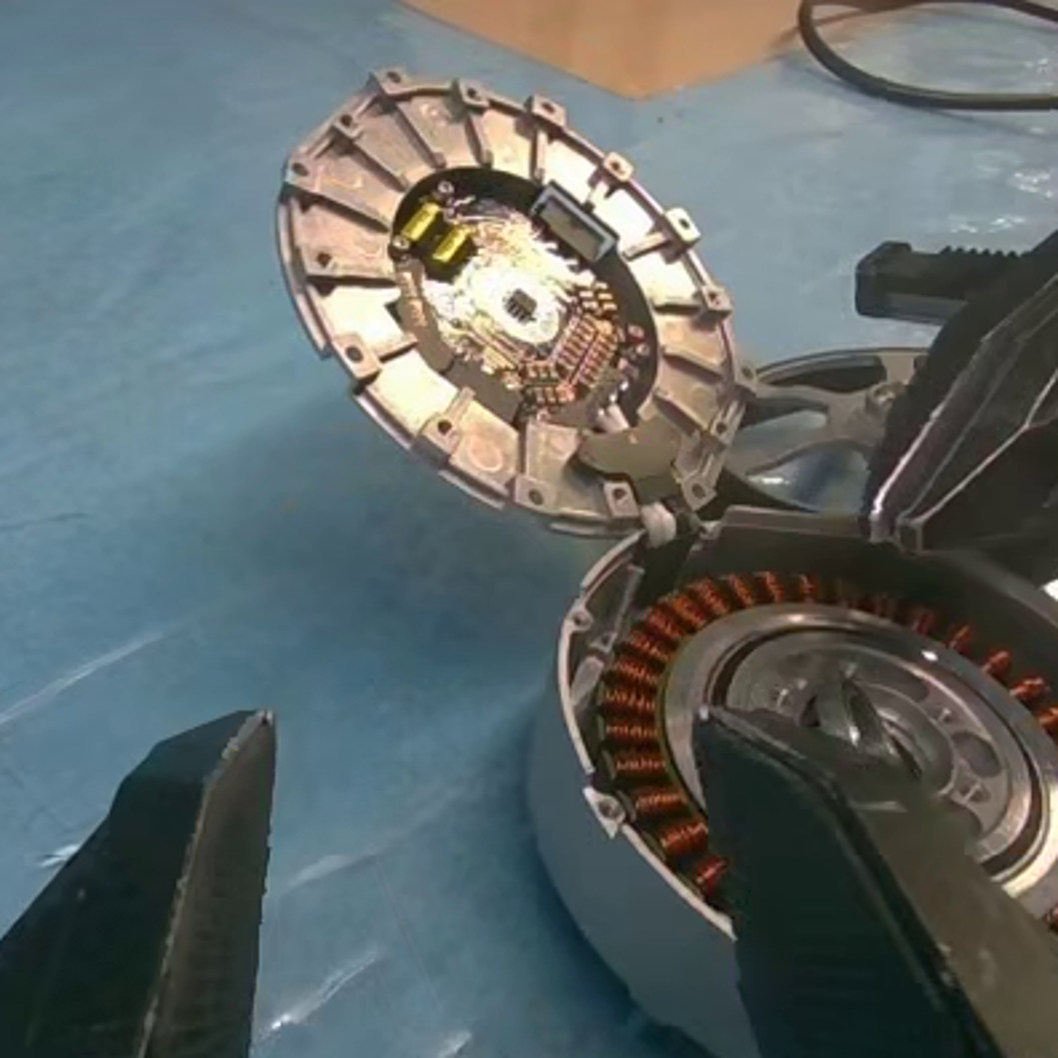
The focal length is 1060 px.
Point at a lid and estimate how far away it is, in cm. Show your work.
Location: (522, 319)
Opposite edges: (321, 128), (714, 485)
Size in the image = sqrt((714 - 321)**2 + (485 - 128)**2) = 531 px
Physical size ~ 8.9 cm
Distance = focal length * physical size / size in the image = 1060 * 8.9 / 531 = 17.8 cm
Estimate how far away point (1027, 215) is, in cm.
37.5
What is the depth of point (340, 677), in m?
0.185
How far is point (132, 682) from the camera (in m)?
0.179
